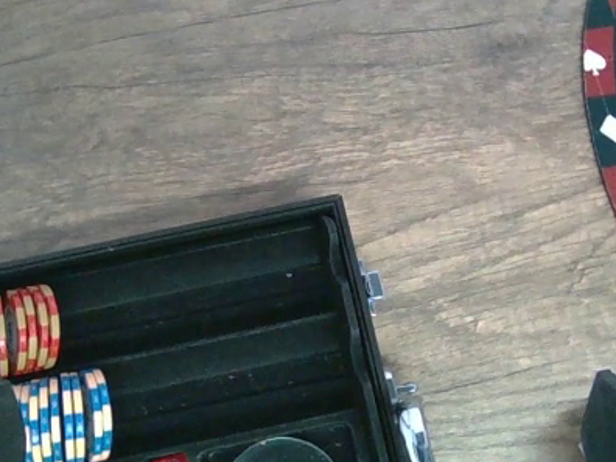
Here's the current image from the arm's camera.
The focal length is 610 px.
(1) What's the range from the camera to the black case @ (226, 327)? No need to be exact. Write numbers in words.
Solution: Two hundred ninety-nine millimetres
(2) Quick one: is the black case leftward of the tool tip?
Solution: Yes
